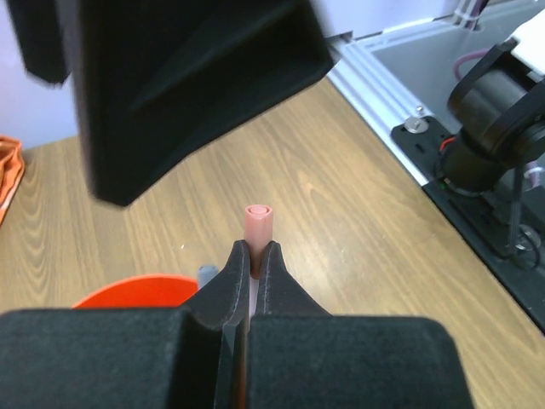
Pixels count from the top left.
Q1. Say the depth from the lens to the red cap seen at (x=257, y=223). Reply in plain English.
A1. Around 13.2 centimeters.

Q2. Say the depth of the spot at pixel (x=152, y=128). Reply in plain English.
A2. Around 8.9 centimeters.

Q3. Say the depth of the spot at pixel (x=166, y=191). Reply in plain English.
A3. Around 37.8 centimeters.

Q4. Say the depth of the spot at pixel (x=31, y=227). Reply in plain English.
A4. Around 35.0 centimeters.

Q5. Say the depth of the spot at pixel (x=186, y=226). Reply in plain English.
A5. Around 35.4 centimeters.

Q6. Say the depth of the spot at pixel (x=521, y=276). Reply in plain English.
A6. Around 32.6 centimeters.

